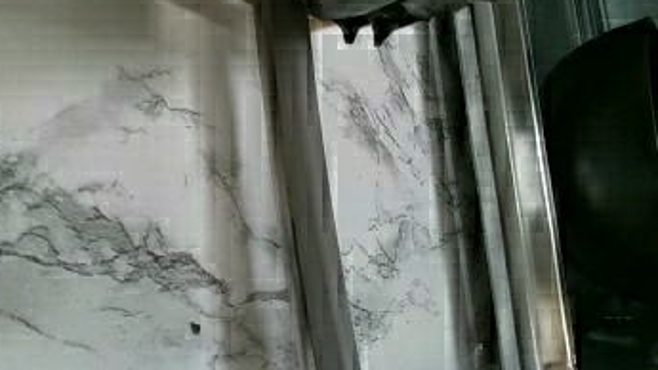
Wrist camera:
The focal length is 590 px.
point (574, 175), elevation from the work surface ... 6 cm
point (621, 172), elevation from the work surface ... 8 cm
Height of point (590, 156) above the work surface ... 7 cm
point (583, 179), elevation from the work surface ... 7 cm
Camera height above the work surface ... 13 cm
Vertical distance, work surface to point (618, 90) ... 9 cm
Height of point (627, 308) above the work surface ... 7 cm
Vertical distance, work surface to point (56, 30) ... 0 cm
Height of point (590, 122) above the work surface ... 7 cm
